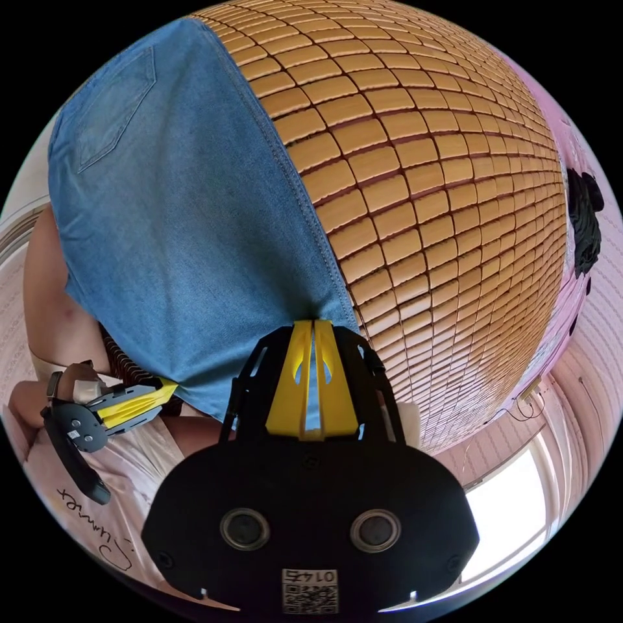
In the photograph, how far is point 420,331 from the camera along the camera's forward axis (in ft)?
0.646

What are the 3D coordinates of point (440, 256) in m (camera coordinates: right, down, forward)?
(0.124, -0.059, 0.144)

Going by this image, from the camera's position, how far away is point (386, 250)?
14.1 centimetres

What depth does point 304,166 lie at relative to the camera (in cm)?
10.1

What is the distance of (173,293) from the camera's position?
0.133 m

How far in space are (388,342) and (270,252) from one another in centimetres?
15.9

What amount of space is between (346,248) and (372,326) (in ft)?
0.285

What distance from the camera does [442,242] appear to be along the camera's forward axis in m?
0.138

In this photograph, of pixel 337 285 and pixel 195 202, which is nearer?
pixel 195 202

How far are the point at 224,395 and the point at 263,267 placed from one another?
184 millimetres

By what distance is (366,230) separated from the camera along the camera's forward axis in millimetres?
131

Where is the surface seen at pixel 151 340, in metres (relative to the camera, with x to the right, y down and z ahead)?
(-0.180, 0.026, 0.156)

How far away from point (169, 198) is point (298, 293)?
4.88 inches

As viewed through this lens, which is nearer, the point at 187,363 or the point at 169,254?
the point at 169,254

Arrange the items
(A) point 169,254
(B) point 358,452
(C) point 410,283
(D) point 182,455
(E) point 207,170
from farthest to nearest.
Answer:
(D) point 182,455, (C) point 410,283, (A) point 169,254, (E) point 207,170, (B) point 358,452

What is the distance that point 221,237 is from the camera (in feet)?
0.376

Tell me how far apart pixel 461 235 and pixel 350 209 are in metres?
0.119

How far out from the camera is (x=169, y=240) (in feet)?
0.351

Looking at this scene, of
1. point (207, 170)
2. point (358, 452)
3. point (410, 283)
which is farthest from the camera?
point (410, 283)

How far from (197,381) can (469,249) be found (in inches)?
13.80

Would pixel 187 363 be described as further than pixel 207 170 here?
Yes

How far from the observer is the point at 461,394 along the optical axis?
314 millimetres

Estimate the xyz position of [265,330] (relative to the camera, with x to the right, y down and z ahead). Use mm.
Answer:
(-42, 12, 162)
